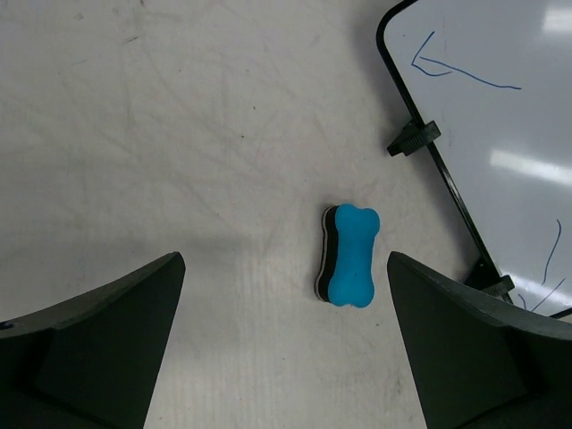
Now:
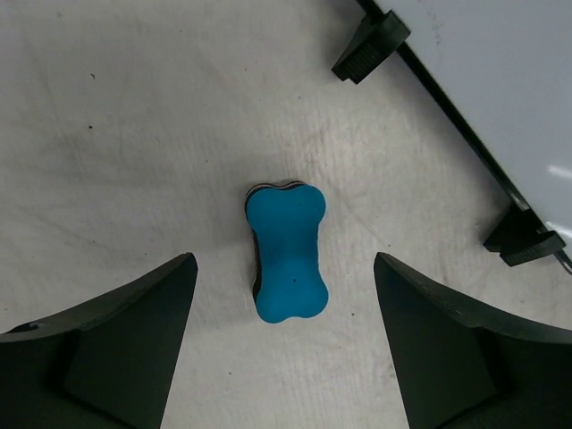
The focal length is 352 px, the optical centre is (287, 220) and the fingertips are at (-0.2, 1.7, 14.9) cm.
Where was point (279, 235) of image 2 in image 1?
[352, 237]
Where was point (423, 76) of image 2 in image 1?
[439, 163]
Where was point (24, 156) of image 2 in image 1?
[194, 140]
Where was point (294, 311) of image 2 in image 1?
[352, 299]
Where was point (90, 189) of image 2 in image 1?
[228, 176]
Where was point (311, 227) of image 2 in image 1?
[370, 237]
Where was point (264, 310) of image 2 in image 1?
[333, 293]
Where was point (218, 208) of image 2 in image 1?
[305, 214]
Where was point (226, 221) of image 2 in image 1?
[308, 225]
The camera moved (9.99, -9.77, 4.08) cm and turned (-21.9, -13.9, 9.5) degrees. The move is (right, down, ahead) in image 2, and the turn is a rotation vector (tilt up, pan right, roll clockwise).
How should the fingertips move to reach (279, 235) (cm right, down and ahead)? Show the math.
Match in image 1: (352, 237)
Lens distortion: small
Corrected for the turn = (352, 237) rotated by (21.9, 13.9, -9.5) degrees = (445, 72)
Parallax in x = 445 - 279 = 166 px
Pixels from centre = 445 - 287 = 158 px
Depth = (focal length * move right - pixels from centre * move ahead) / parallax = (352 * 9.99 - 158 * 4.08) / 166 = (3516.48 - 644.64) / 166 = 2871.84 / 166 = 17.3 cm
Right of the camera = (x - centre x) * depth / focal length = (279 - 287) * 17.3 / 352 = -0.4 cm
Down from the camera = (y - centre y) * depth / focal length = (235 - 220) * 17.3 / 352 = 0.7 cm
From the fingertips = (right, down, depth) - fingertips = (-0.4, 0.7, 17.3) - (-0.2, 1.7, 14.9) = (-0.2, -1.0, 2.4) cm
Between the fingers? no
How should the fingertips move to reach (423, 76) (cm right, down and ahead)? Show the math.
Match in image 1: (439, 163)
Lens distortion: small
Corrected for the turn = (439, 163) rotated by (21.9, 13.9, -9.5) degrees = (568, -62)
Parallax in x = 568 - 423 = 145 px
Pixels from centre = 568 - 287 = 281 px
Depth = (focal length * move right - pixels from centre * move ahead) / parallax = (352 * 9.99 - 281 * 4.08) / 145 = (3516.48 - 1146.48) / 145 = 2370 / 145 = 16.3 cm
Right of the camera = (x - centre x) * depth / focal length = (423 - 287) * 16.3 / 352 = 6.3 cm
Down from the camera = (y - centre y) * depth / focal length = (76 - 220) * 16.3 / 352 = -6.7 cm
From the fingertips = (right, down, depth) - fingertips = (6.3, -6.7, 16.3) - (-0.2, 1.7, 14.9) = (6.5, -8.4, 1.4) cm
Between the fingers? no
